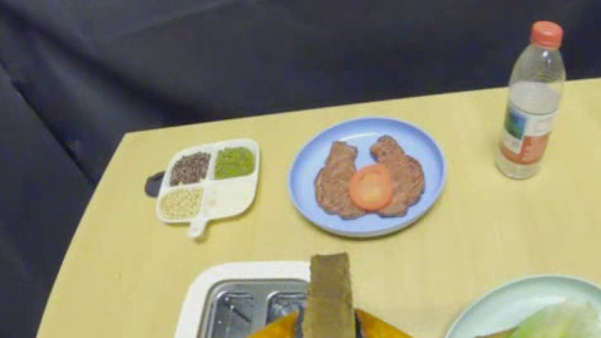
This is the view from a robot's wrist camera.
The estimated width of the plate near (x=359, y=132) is 20.4 cm.
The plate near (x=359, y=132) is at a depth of 59.4 cm.
